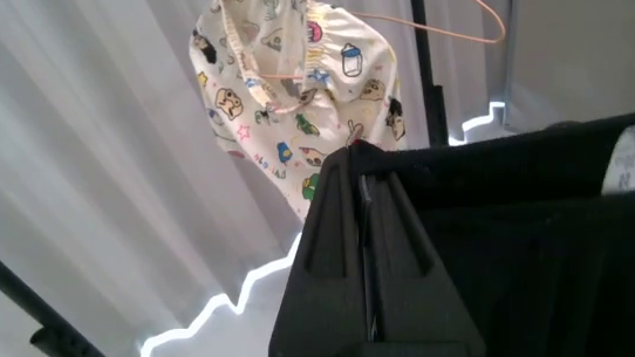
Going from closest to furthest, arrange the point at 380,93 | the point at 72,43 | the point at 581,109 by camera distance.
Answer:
1. the point at 380,93
2. the point at 72,43
3. the point at 581,109

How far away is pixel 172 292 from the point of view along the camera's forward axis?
1312mm

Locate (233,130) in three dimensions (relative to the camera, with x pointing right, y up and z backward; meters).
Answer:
(-0.148, 0.085, -0.675)

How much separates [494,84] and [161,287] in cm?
165.5

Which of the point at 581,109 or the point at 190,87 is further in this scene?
the point at 581,109

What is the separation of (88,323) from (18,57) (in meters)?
0.79

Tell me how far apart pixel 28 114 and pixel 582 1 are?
1.76 meters

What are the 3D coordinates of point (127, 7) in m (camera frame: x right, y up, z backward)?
(-0.443, 0.399, -0.877)

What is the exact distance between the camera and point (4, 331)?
1.05 metres

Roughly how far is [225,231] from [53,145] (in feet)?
1.93

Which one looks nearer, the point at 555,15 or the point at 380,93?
the point at 380,93

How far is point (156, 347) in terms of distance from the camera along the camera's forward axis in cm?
133.7

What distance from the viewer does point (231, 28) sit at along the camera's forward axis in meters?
0.51

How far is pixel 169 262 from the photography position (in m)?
1.26

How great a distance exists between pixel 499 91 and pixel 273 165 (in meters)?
1.53

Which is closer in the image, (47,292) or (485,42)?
(47,292)

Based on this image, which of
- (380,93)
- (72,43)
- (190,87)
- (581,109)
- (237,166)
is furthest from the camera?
(581,109)

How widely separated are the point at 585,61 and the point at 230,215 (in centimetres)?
145.1

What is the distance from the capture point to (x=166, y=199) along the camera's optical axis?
1.16m

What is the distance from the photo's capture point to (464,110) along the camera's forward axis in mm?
1771

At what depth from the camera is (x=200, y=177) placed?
1199 mm

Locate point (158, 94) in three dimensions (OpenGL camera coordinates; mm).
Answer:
(-421, 224, -1010)

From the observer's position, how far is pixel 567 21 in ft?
4.66
